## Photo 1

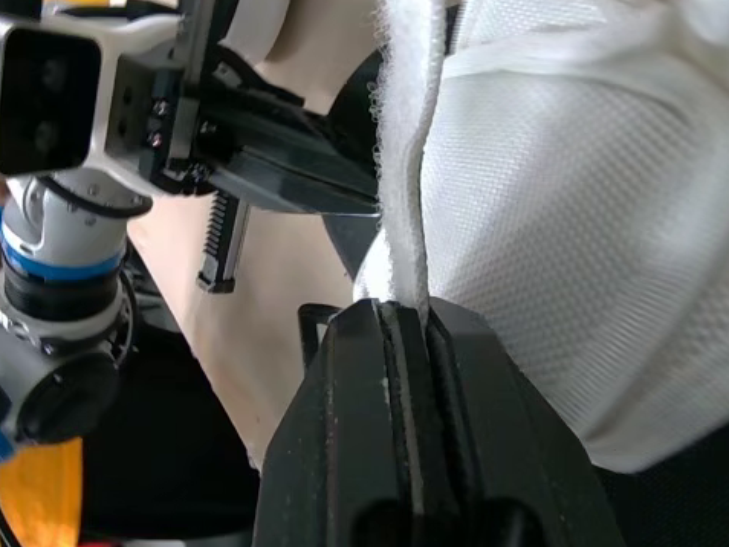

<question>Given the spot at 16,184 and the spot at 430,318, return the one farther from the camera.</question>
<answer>Looks like the spot at 16,184.</answer>
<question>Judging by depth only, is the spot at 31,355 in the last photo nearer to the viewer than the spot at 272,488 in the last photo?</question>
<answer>no</answer>
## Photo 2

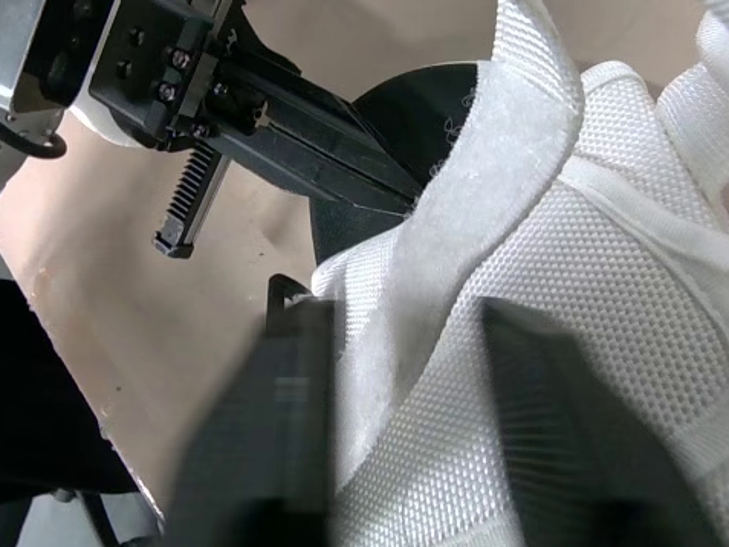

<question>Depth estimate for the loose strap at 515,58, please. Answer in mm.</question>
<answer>The loose strap at 515,58 sits about 88 millimetres away.</answer>
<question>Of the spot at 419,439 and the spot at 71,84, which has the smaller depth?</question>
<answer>That's the spot at 419,439.</answer>
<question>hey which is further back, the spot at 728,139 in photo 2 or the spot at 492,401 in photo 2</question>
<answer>I'd go with the spot at 728,139 in photo 2.</answer>
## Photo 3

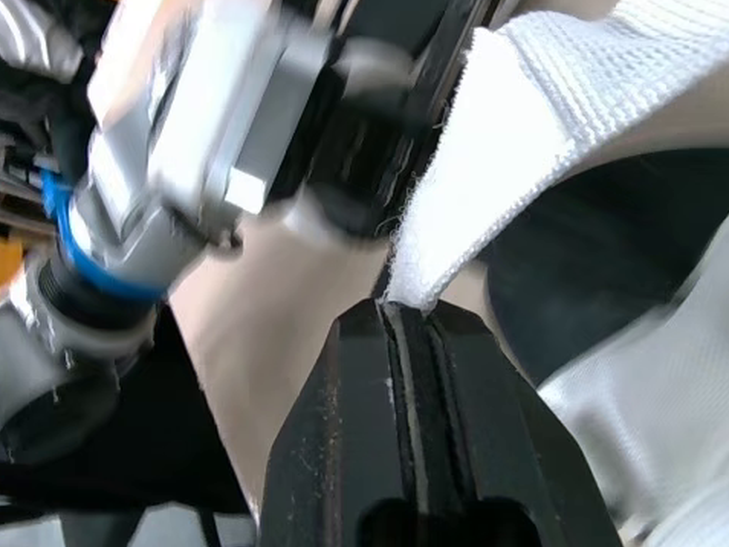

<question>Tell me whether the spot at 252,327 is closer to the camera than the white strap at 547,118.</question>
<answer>no</answer>
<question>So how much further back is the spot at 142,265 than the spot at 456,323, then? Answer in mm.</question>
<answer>by 170 millimetres</answer>
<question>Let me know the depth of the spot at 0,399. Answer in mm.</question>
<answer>Maybe 274 millimetres.</answer>
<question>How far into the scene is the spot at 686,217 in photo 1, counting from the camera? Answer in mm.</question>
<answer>The depth is 86 millimetres.</answer>
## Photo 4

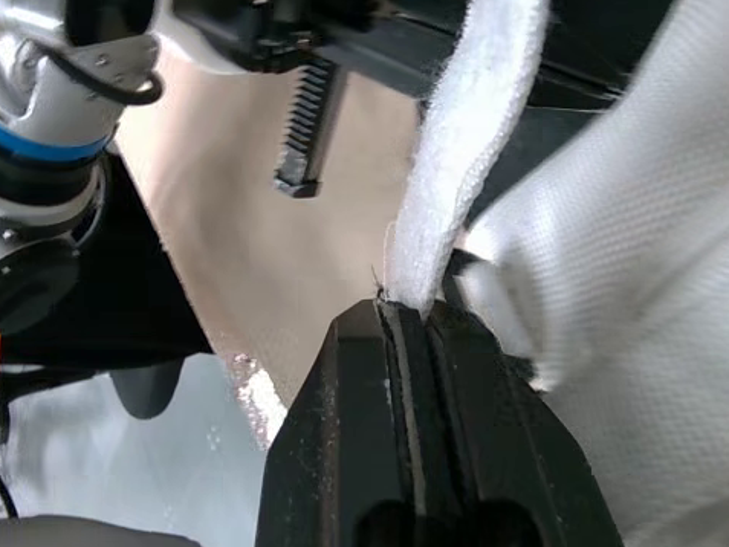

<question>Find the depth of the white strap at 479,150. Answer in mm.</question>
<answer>About 77 millimetres from the camera.</answer>
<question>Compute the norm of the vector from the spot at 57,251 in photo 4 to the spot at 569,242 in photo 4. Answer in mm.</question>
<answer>It's about 262 millimetres.</answer>
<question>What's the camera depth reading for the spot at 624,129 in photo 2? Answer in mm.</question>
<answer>I'd estimate 128 millimetres.</answer>
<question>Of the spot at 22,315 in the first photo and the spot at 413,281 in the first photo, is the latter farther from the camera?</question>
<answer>no</answer>
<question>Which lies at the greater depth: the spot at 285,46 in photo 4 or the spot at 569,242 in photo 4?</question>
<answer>The farther one is the spot at 285,46 in photo 4.</answer>
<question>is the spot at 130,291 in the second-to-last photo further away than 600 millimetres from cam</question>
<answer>no</answer>
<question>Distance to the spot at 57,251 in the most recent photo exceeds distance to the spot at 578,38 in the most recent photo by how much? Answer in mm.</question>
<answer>175 millimetres.</answer>
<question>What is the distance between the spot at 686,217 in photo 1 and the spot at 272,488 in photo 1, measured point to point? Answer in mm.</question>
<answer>Estimated: 67 millimetres.</answer>
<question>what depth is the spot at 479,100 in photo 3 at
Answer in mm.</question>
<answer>It's 87 millimetres away.</answer>
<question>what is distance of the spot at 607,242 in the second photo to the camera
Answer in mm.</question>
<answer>116 millimetres.</answer>
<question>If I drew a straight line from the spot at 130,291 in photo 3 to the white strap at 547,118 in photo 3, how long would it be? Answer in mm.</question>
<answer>They're about 228 millimetres apart.</answer>
